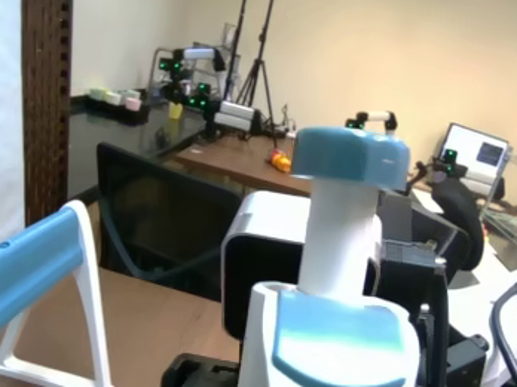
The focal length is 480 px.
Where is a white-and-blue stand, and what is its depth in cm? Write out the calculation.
Pixel: (330, 338)
Edges: (249, 315), (416, 339)
Size in pixels = √((416 - 249)² + (339 - 315)²) = 169 px
True size ≈ 2.8 cm
Depth = focal length · true size / size in pixels = 480 · 2.8 / 169 = 8.0 cm
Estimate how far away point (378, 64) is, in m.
4.20
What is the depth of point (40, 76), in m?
1.02
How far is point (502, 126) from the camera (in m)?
4.30
